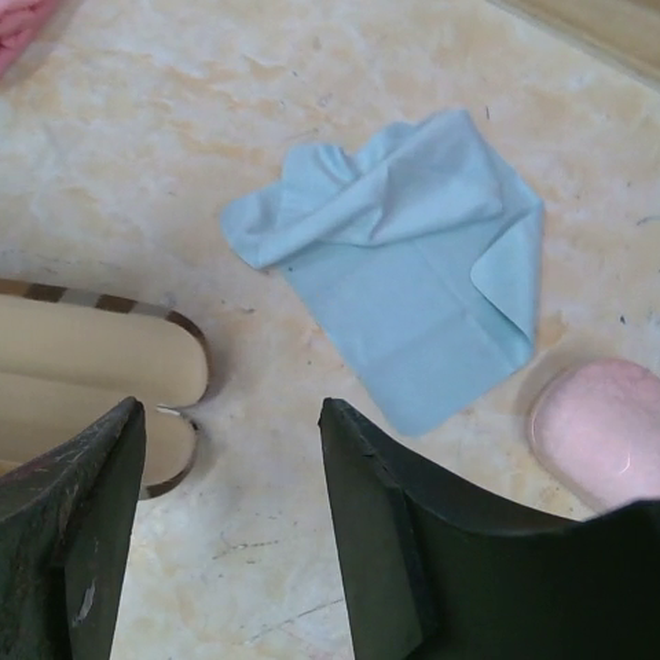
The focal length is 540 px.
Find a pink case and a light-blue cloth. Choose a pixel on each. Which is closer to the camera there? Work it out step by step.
Pink case: at (609, 425), depth: about 22.9 cm
Light-blue cloth: at (404, 239), depth: about 28.5 cm
Comparison: 22.9 < 28.5
Closer: pink case
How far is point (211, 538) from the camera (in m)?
0.261
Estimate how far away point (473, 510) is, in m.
0.073
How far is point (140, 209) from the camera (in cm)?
29.9
